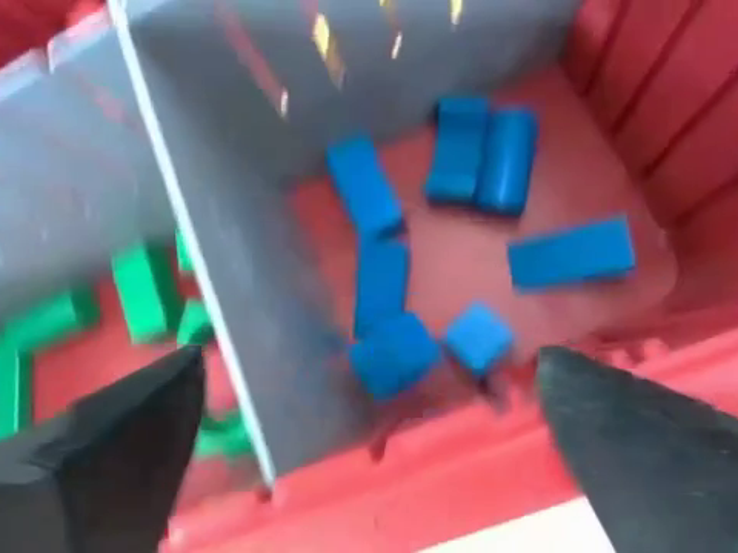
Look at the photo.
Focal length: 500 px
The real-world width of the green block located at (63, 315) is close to 1.3 in.
